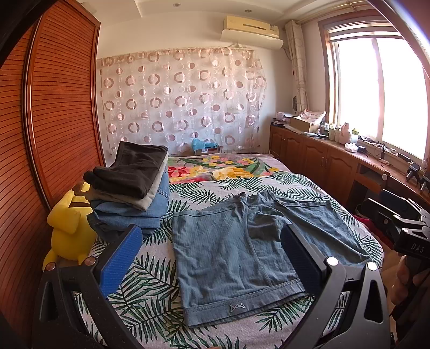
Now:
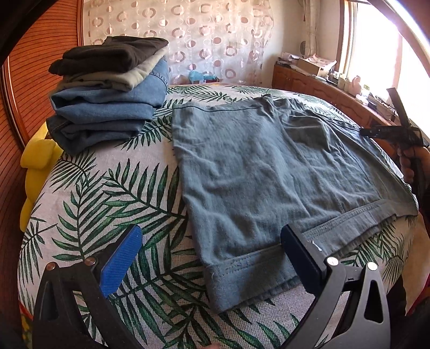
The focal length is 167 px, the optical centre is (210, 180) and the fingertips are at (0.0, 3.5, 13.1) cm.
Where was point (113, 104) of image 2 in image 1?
[134, 218]
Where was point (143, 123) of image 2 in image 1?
[154, 229]
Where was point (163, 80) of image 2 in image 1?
[165, 195]
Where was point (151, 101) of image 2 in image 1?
[158, 215]
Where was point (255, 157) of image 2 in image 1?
[219, 255]
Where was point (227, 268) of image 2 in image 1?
[192, 310]
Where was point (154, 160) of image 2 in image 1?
[162, 255]
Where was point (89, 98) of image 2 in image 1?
[120, 213]
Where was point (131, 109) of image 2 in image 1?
[146, 222]
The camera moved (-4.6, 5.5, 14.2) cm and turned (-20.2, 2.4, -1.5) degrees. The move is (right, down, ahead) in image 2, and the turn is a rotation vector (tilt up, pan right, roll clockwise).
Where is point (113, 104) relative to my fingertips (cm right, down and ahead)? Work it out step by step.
Same point in image 1: (134, 218)
Lens distortion: too large to triangulate
Depth by eye ~ 15.9 cm
Right of the camera ~ -11.7 cm
Down from the camera ~ -9.1 cm
From the fingertips = (right, down, depth) - fingertips = (-11.7, -9.1, 15.9) - (0.0, 3.5, 13.1) = (-11.7, -12.6, 2.8) cm
Would closing now pinch that exact spot? no
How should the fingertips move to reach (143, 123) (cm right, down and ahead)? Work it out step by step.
Same point in image 1: (154, 229)
Lens distortion: too large to triangulate
Depth by eye ~ 19.6 cm
Right of the camera ~ -8.8 cm
Down from the camera ~ -7.4 cm
From the fingertips = (right, down, depth) - fingertips = (-8.8, -7.4, 19.6) - (0.0, 3.5, 13.1) = (-8.8, -10.9, 6.5) cm
Would closing now pinch that exact spot? no
